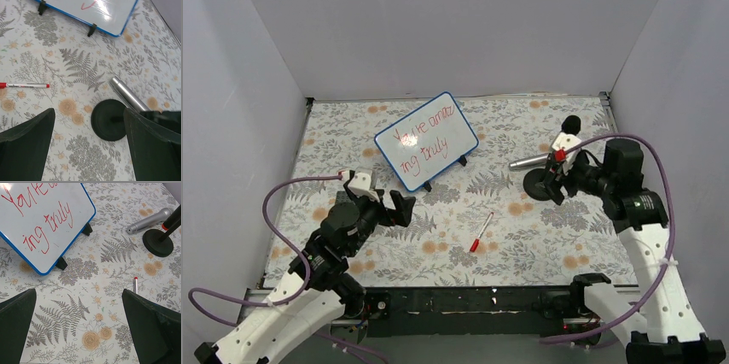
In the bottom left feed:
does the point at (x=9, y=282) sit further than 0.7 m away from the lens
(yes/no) no
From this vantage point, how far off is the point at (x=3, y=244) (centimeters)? 37.5 cm
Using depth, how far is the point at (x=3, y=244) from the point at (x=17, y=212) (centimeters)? 11.9 cm
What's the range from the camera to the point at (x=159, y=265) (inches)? 19.7 in
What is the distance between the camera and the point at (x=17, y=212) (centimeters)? 30.1 cm
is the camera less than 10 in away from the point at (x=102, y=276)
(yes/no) no
